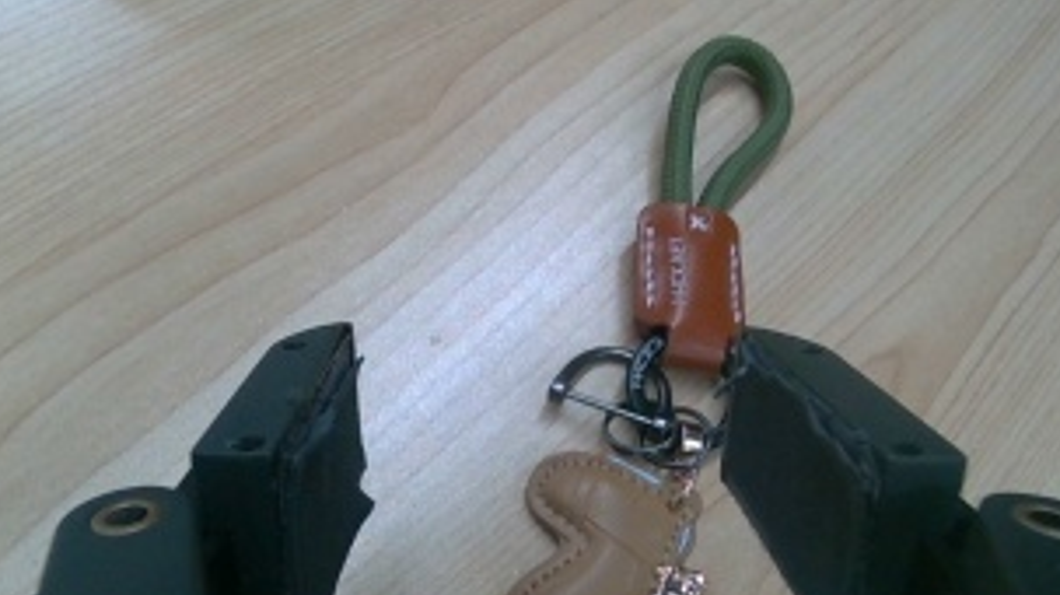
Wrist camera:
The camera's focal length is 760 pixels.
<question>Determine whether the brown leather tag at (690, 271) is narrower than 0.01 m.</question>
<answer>No.</answer>
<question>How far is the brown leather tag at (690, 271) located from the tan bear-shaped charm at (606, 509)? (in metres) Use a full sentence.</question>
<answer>The vector from the brown leather tag at (690, 271) to the tan bear-shaped charm at (606, 509) has a length of 0.058 m.</answer>
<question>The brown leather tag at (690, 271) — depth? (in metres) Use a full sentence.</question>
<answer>The brown leather tag at (690, 271) sits 0.170 m from the camera.</answer>
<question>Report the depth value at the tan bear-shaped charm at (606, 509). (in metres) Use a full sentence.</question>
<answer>Measured from the camera, the tan bear-shaped charm at (606, 509) is 0.152 m away.</answer>
